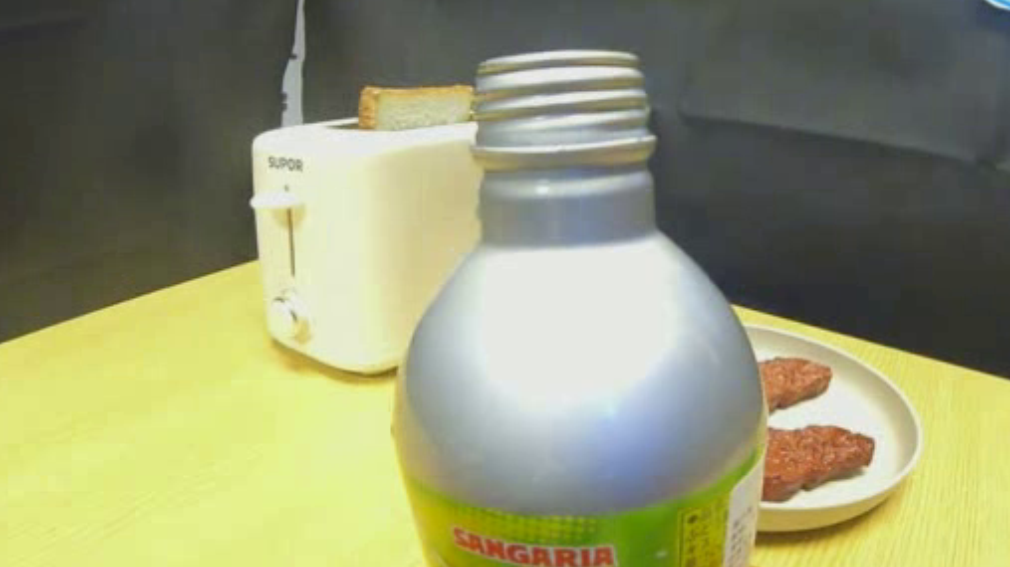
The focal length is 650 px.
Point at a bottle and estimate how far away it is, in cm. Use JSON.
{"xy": [576, 386], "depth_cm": 8.5}
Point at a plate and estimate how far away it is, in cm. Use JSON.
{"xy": [861, 402], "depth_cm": 36.3}
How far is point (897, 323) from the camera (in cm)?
56.6
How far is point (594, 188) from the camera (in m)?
0.09
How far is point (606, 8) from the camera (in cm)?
62.9
